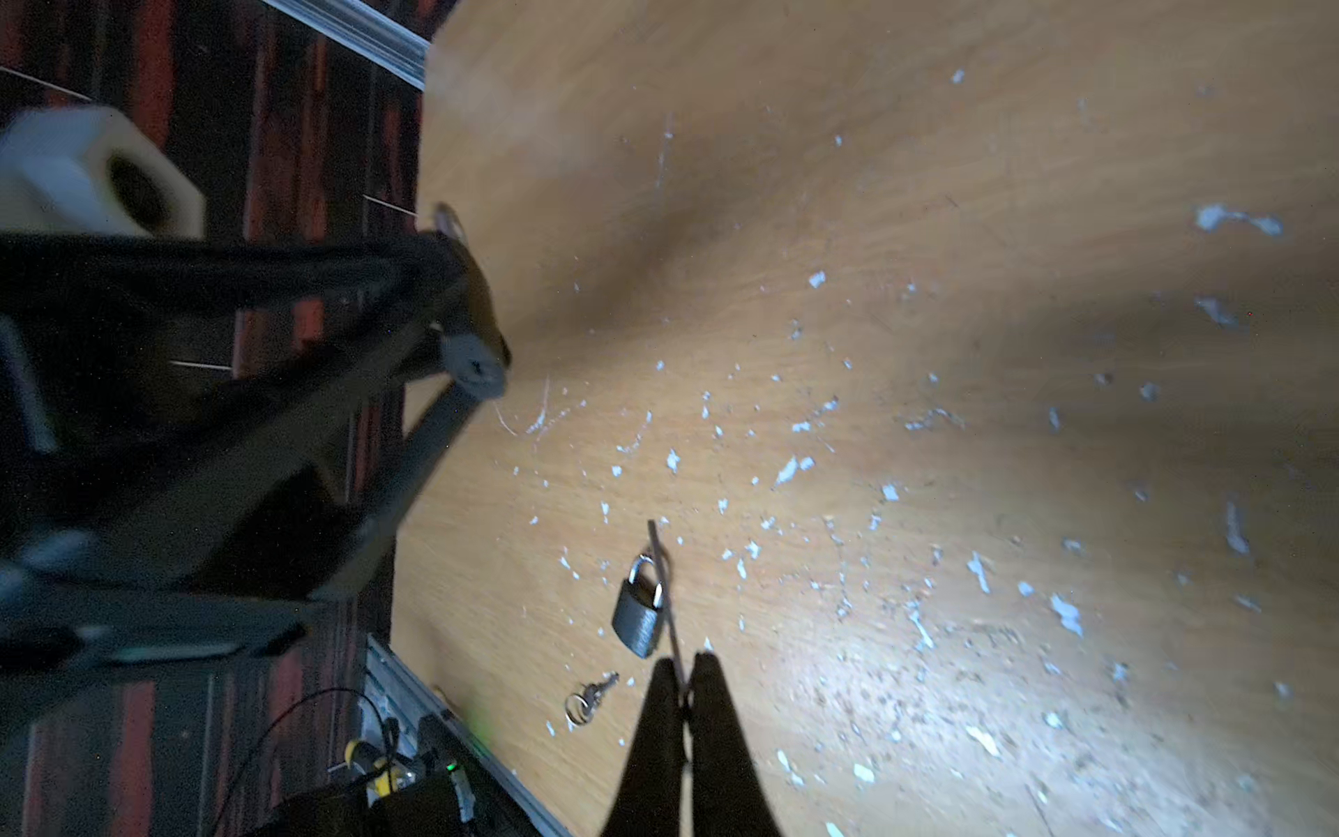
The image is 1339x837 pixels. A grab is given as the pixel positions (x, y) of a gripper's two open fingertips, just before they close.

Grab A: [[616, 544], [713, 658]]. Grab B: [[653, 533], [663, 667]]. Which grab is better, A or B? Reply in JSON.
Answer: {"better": "A", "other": "slips"}

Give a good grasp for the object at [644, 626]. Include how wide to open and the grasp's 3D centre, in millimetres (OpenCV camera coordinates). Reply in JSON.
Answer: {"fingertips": [[625, 556], [697, 648]], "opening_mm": 67, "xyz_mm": [-15, 97, 261]}

